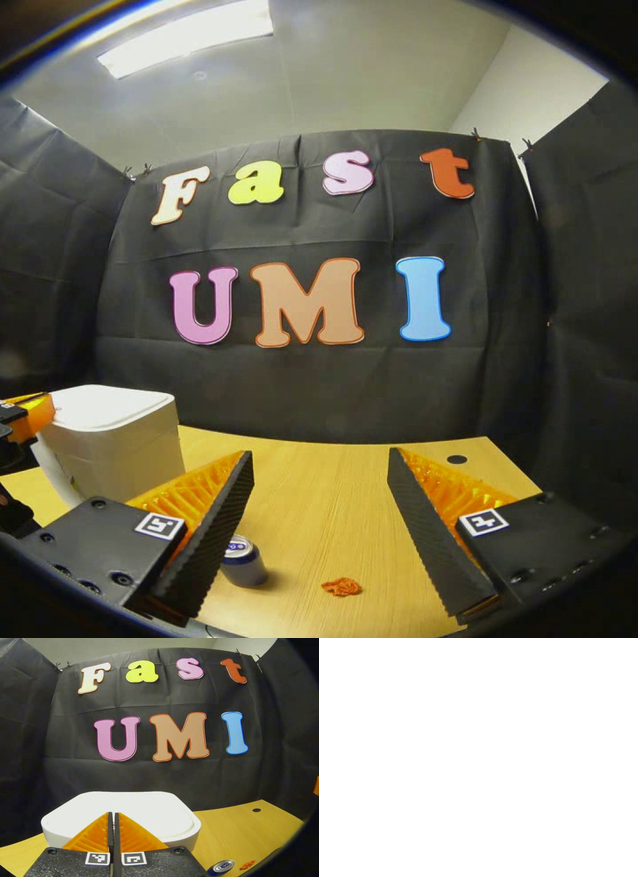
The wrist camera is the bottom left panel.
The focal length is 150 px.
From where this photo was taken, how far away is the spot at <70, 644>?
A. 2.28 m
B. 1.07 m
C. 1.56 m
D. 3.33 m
B.
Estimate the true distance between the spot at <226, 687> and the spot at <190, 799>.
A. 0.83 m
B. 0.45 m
A.
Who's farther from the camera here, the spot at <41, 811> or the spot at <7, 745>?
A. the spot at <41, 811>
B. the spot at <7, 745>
A.
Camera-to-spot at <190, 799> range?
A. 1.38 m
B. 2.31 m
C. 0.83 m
C.
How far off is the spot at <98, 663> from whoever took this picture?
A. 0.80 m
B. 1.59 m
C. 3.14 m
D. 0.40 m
A.
